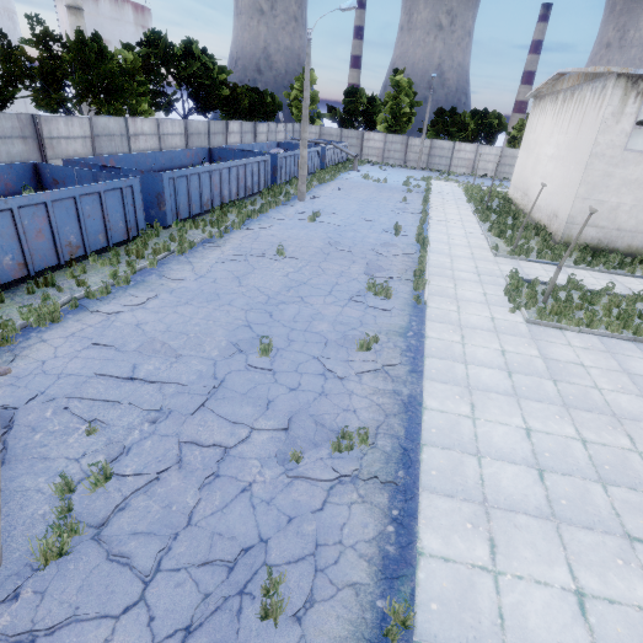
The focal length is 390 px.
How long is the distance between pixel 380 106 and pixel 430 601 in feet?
189

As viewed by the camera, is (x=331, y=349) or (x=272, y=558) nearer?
(x=272, y=558)

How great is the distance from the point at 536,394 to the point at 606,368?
9.11 ft

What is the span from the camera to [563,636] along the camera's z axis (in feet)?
14.2

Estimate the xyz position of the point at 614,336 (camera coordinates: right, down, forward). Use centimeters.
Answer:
(858, 42, 1094)

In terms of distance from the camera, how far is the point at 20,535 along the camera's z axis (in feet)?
16.8

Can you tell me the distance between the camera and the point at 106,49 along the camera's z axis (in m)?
23.0

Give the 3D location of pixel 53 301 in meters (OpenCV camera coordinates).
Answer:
(-6.30, -0.49, 9.78)

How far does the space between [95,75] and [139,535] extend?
24937 millimetres

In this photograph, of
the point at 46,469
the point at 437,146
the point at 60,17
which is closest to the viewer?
the point at 46,469

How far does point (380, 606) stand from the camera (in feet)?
14.9

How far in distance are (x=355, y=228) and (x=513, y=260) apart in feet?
25.3

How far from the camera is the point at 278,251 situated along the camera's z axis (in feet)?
49.3

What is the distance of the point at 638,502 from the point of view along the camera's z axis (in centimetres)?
595

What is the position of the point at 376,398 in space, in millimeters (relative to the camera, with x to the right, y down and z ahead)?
(1139, 1540, 7864)

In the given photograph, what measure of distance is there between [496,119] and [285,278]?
1923 inches

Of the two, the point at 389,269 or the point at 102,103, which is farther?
the point at 102,103

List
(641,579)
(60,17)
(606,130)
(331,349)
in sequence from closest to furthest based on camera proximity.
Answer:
(641,579), (331,349), (606,130), (60,17)

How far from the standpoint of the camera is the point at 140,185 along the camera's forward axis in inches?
582

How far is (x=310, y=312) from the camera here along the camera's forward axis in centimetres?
1105

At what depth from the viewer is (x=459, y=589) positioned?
4724mm

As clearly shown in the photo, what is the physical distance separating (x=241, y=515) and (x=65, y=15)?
79.8 m

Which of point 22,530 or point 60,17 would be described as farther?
point 60,17
